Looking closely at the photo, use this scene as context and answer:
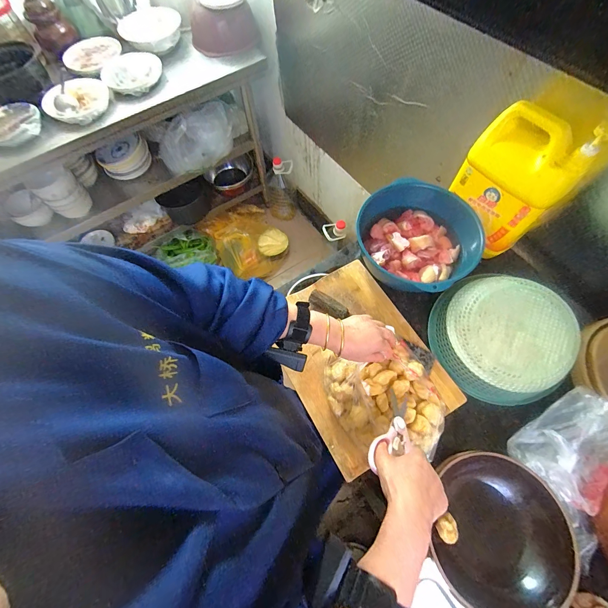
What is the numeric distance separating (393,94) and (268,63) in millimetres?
650

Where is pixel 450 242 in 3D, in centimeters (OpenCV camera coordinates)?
(35.0, -14.7, 70.8)

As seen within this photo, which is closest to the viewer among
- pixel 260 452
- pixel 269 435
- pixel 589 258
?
pixel 260 452

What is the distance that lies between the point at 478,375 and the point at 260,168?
4.959 ft

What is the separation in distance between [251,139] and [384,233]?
1063 millimetres

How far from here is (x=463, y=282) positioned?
2.124 ft

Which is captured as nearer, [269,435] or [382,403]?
[269,435]

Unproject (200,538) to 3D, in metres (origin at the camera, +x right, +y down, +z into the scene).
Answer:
(-0.071, 0.160, 0.202)

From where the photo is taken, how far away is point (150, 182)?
134.1cm

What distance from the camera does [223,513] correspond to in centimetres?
22.9

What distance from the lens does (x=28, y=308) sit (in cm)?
18.7

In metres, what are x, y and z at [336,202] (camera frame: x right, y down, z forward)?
(0.168, -0.526, 1.525)

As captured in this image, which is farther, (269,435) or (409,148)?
(409,148)

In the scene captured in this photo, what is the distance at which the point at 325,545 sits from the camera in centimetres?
33.8

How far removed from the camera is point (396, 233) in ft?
2.315

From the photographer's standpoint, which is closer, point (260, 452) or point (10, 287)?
point (10, 287)

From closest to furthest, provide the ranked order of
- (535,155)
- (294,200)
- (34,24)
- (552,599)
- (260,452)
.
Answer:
(260,452)
(552,599)
(535,155)
(34,24)
(294,200)

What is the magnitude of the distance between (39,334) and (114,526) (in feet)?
0.420

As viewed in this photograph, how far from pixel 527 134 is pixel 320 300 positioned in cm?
49.9

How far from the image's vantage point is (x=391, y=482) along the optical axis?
0.375 metres

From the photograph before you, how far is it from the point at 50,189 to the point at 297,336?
1161 millimetres

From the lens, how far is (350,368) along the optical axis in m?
0.545

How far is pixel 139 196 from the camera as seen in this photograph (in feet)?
4.342
